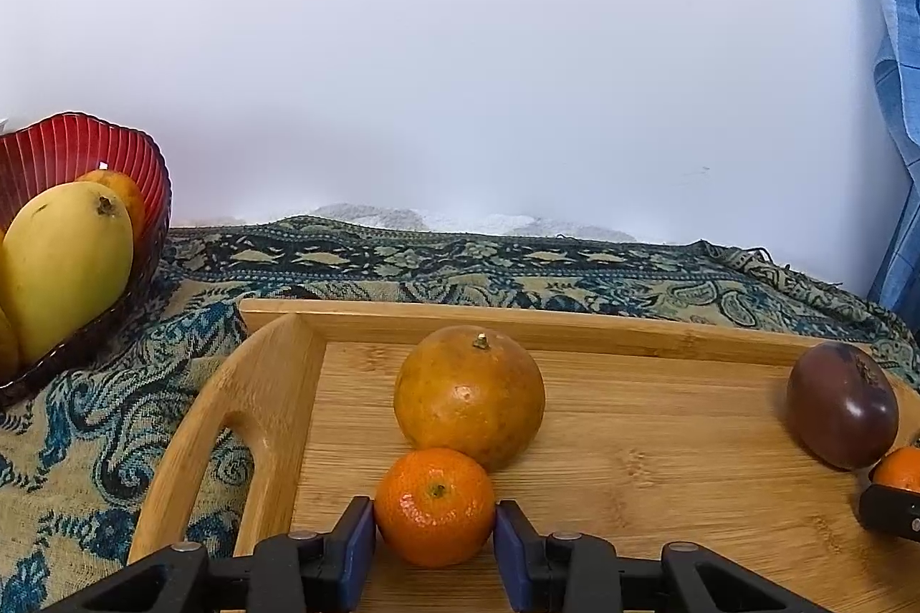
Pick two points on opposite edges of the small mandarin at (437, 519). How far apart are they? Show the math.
Real size ≈ 3.6 cm
Edge pixels: (424, 449), (447, 567)
Apparent size = √((447 - 424)² + (567 - 449)²) = 120 px
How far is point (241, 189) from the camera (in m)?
0.437
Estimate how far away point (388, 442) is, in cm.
20.2
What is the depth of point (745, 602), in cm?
7.6
